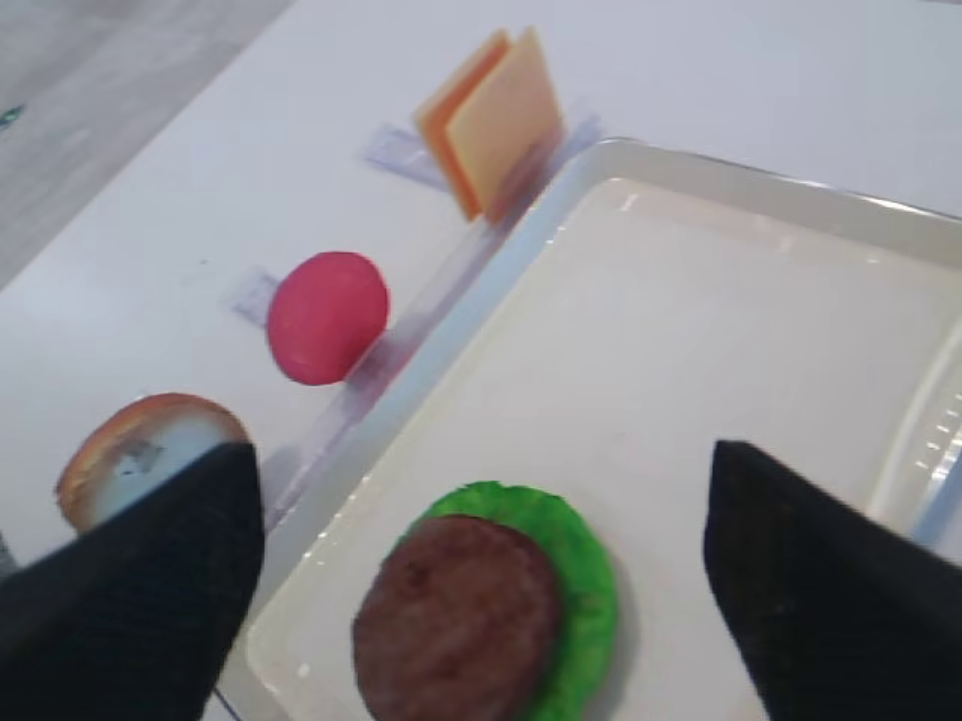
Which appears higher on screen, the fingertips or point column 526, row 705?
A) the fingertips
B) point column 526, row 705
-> A)
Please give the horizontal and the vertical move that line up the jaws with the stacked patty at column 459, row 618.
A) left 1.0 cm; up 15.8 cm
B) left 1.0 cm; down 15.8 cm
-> B)
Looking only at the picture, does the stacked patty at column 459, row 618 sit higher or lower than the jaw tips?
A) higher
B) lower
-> B)
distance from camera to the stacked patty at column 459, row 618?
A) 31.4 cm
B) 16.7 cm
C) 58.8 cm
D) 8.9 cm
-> A)
